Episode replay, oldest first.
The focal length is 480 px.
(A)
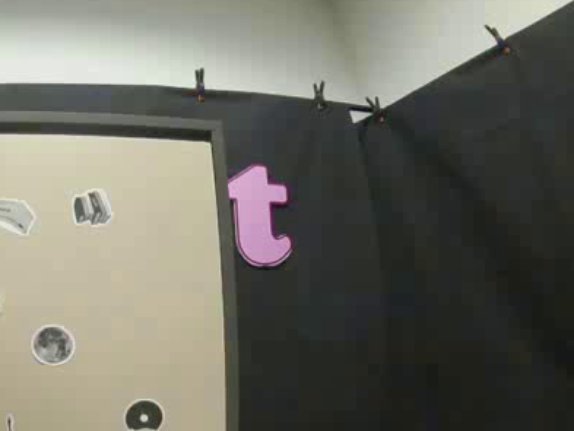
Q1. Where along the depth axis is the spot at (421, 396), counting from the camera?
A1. ~135 cm

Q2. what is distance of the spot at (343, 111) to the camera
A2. ~172 cm

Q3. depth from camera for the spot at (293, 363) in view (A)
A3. ~125 cm

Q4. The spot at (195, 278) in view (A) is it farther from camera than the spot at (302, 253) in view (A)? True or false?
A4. false

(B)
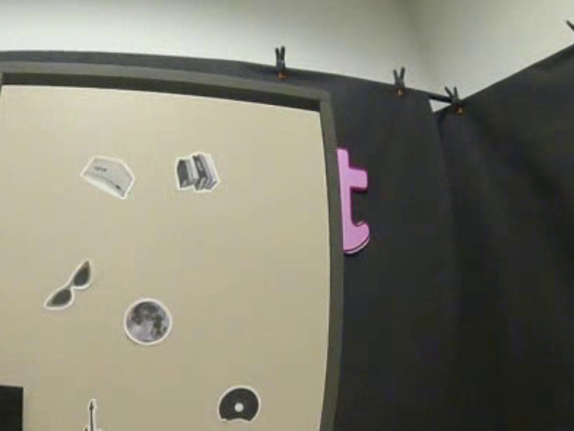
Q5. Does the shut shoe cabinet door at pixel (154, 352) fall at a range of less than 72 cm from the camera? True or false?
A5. true

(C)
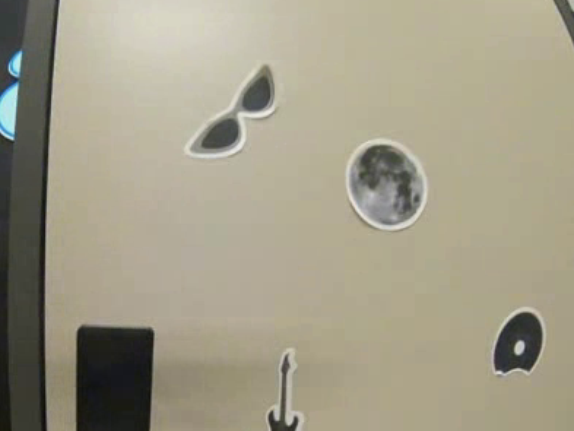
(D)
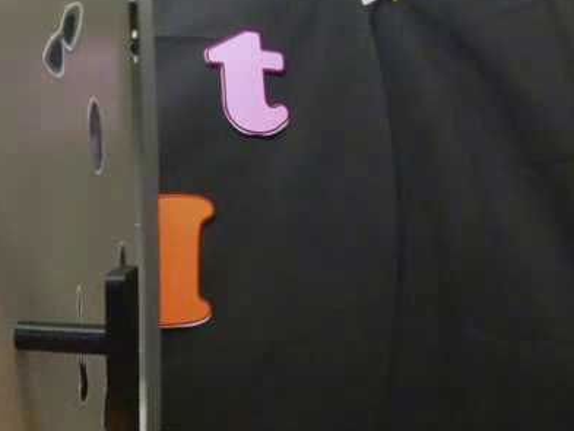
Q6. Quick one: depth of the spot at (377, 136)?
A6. ~112 cm

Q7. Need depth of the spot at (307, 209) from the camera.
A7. ~102 cm

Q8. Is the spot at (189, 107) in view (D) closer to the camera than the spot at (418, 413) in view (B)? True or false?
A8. true

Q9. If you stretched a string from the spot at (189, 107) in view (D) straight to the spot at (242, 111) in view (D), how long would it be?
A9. ~11 cm

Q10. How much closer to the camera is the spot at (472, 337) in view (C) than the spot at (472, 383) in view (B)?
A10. 104 cm

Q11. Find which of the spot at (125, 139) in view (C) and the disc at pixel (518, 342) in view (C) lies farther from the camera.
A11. the disc at pixel (518, 342) in view (C)

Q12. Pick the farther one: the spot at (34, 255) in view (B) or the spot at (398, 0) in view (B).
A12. the spot at (398, 0) in view (B)

